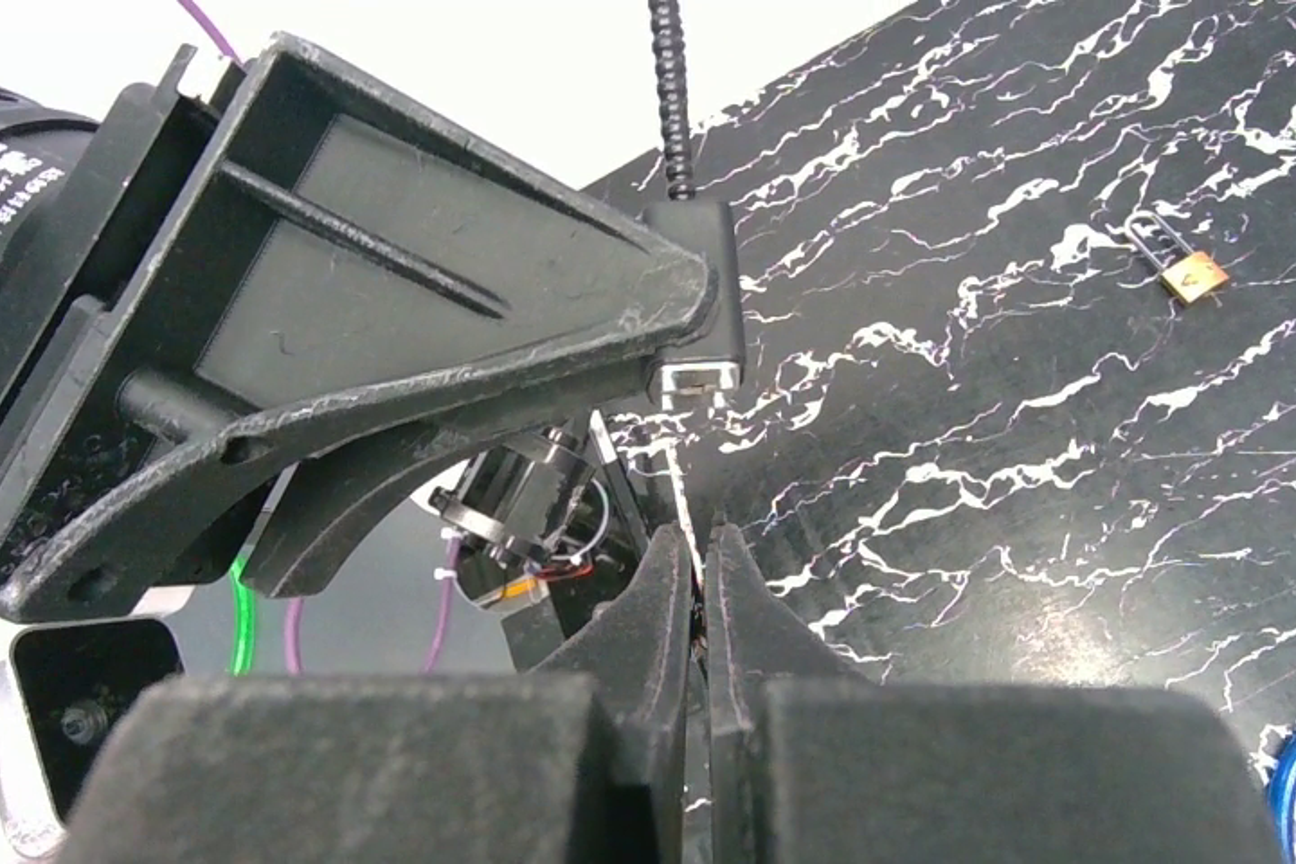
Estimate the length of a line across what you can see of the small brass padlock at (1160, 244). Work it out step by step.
True size ≈ 7.4 cm
Opposite edges: (1131, 215), (1208, 292)
Apparent size = √((1208 − 1131)² + (292 − 215)²) = 109 px
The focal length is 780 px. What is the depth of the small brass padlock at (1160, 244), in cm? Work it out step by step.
Depth = focal length × true size ÷ apparent size = 780 × 7.4 ÷ 109 = 53.0 cm
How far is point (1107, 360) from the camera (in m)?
0.505
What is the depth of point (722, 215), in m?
0.141
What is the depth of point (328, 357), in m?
0.132
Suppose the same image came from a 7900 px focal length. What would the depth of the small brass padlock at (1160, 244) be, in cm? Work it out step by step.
Depth = focal length × true size ÷ apparent size = 7900 × 7.4 ÷ 109 = 536.3 cm
